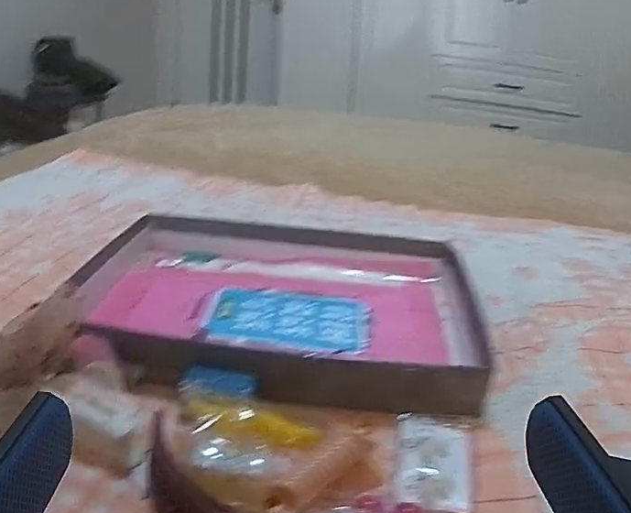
From this vantage point, how far off is the yellow packet?
0.257 meters
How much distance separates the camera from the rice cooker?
Not in frame
What's the difference between how far pixel <75, 82> is and how far pixel <390, 441> is from the camera?
2.008 meters
Compute the depth of pixel <549, 77> in camera coordinates.
2.571 meters
